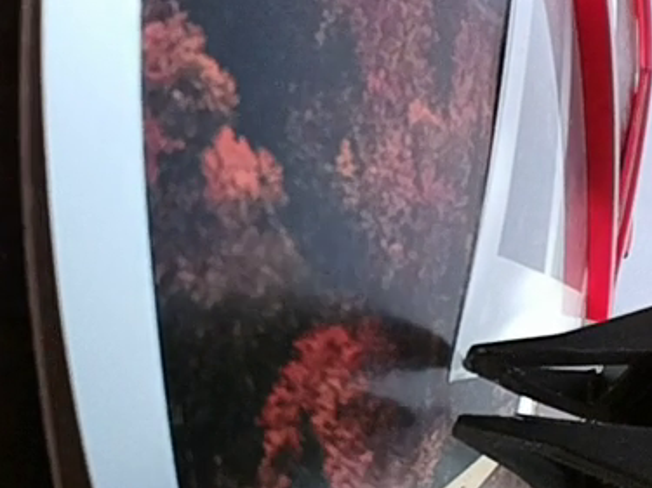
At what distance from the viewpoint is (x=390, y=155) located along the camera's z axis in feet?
0.479

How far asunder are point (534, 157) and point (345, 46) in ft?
0.533

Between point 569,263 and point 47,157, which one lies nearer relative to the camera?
point 47,157

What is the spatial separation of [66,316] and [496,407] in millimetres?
234

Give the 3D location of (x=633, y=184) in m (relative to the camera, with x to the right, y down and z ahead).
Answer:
(0.320, -0.068, 0.555)

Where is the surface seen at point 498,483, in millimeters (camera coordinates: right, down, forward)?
(106, 142, 322)

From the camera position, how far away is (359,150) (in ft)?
0.434

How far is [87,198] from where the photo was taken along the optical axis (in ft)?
0.250

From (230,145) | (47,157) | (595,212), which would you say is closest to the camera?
(47,157)

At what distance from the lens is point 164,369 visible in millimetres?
92

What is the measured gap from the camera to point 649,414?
19.3 centimetres

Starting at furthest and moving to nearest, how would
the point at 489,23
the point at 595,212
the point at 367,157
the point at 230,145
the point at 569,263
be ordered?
the point at 595,212 → the point at 569,263 → the point at 489,23 → the point at 367,157 → the point at 230,145

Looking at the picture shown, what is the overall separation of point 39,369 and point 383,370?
102 millimetres

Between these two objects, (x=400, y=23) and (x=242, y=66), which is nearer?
(x=242, y=66)

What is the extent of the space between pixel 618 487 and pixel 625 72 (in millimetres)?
508

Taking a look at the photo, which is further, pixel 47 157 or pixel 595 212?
pixel 595 212

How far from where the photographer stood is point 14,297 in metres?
0.073

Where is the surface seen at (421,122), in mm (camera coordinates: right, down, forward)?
(27, -34, 159)

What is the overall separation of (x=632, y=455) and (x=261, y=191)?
14.2cm

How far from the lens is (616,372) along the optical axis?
20.4 cm

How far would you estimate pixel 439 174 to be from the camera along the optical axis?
172 mm

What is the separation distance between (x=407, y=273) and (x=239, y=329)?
6.9 centimetres

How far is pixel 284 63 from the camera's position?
108mm
